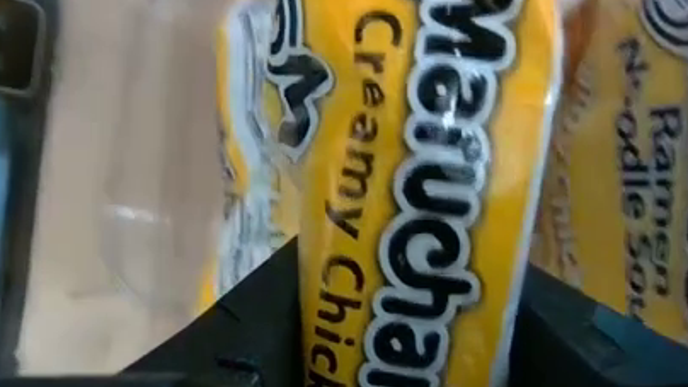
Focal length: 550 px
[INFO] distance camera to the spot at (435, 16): 6 cm.
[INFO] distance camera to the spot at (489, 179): 7 cm.
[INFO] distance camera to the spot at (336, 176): 7 cm.
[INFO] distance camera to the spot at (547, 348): 7 cm.
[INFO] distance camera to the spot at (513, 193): 7 cm.
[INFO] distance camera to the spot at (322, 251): 7 cm.
